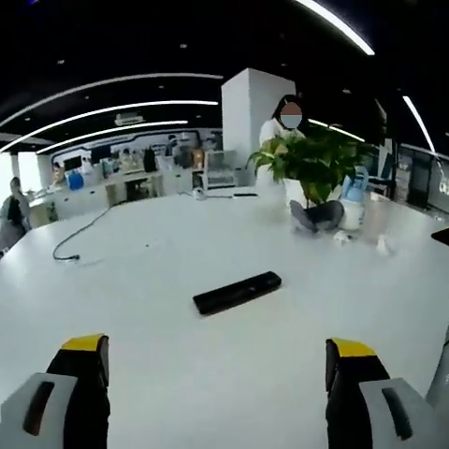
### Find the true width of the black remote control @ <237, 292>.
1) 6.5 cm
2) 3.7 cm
2)

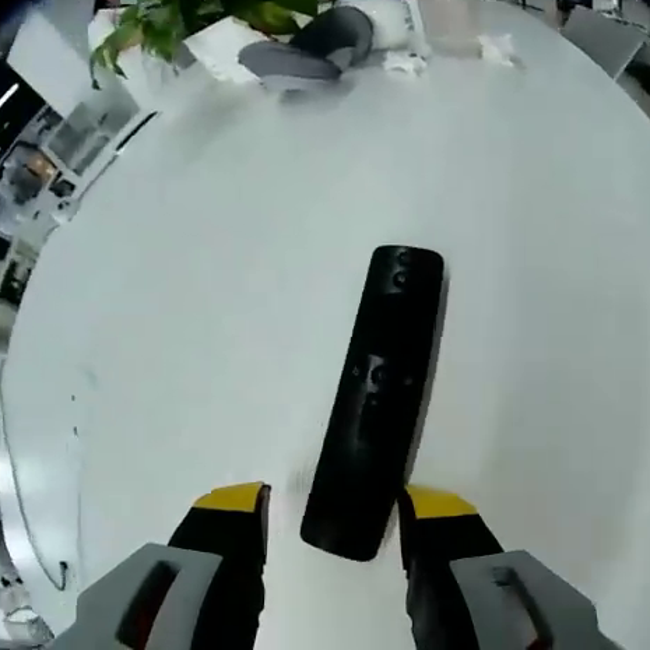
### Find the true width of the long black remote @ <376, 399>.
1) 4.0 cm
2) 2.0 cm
1)

